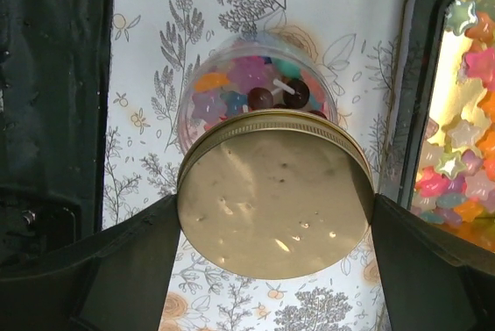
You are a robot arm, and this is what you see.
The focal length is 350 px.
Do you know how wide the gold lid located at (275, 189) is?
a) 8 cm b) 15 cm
a
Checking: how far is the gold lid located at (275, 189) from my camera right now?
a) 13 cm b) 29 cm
a
